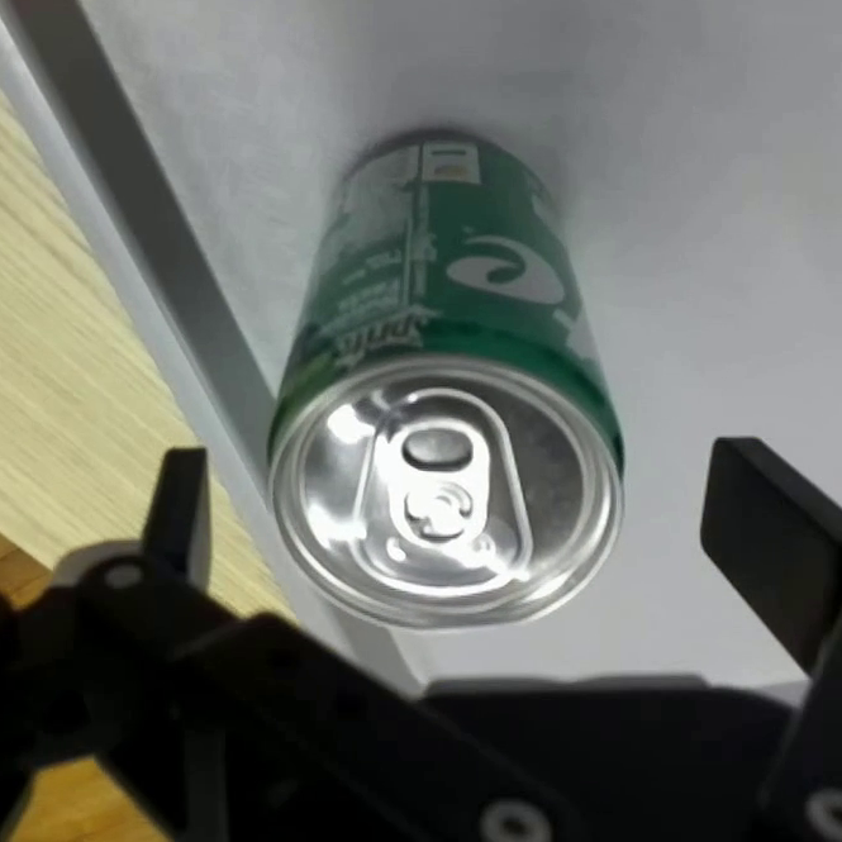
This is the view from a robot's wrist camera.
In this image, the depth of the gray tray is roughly 20.3 cm.
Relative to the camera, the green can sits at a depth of 13.8 cm.
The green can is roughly 4.9 cm across.
